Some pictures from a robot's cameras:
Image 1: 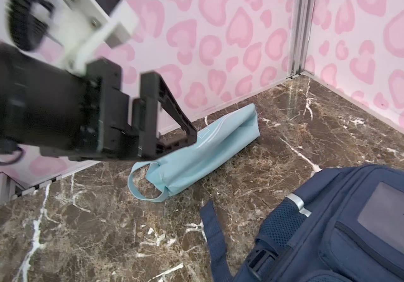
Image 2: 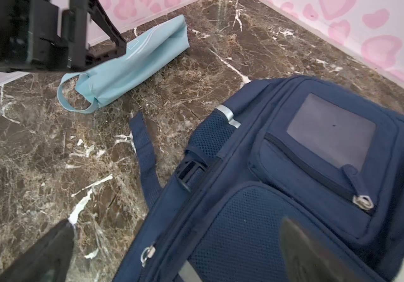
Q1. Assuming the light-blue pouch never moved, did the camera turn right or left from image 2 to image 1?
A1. left

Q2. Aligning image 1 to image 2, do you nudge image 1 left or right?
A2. left

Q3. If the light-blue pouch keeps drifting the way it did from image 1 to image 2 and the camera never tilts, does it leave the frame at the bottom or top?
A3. top

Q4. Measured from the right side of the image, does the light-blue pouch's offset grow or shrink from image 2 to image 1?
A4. shrink

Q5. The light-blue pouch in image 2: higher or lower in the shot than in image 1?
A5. higher

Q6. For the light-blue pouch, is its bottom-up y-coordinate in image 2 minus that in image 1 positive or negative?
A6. positive

